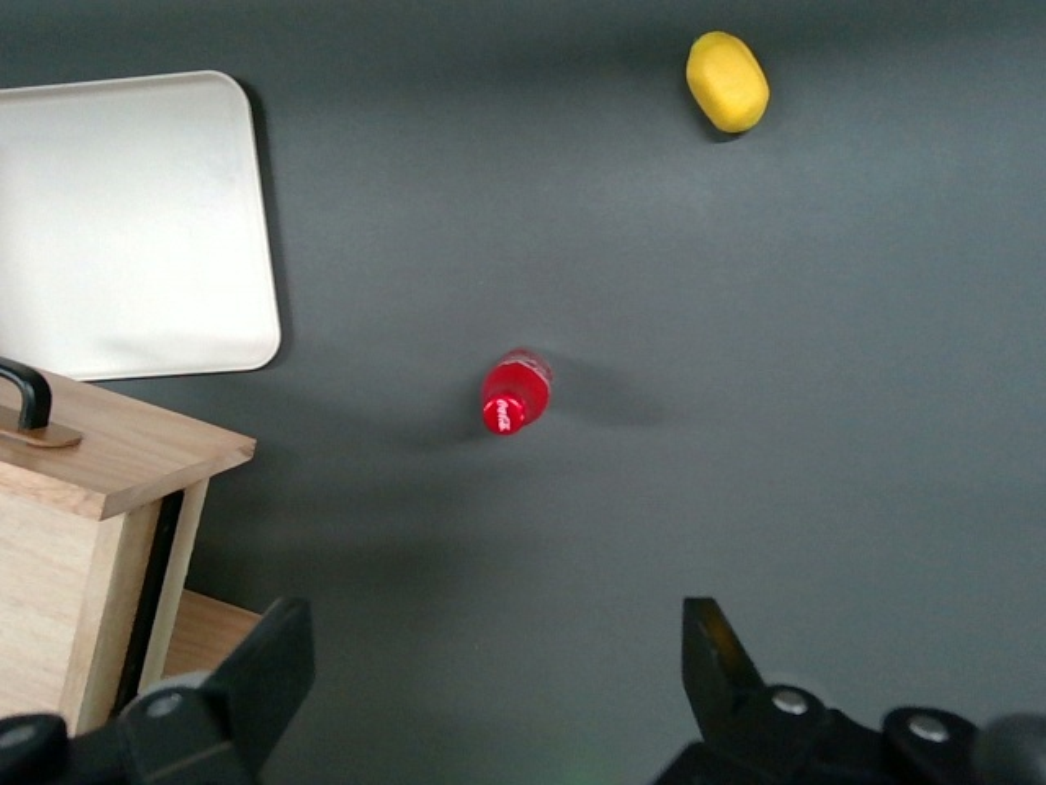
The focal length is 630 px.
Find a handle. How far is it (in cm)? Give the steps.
Pixel: (30, 383)
Endpoints: (17, 361), (41, 427)
Apparent span = √((41 − 17)² + (427 − 361)²) = 70 px
Actual span ≈ 4.0 cm
Depth = focal length × actual span ÷ apparent span = 630 × 4.0 ÷ 70 = 36.0 cm
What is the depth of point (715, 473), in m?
0.61
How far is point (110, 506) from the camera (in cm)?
31.3
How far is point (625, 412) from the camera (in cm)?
60.1
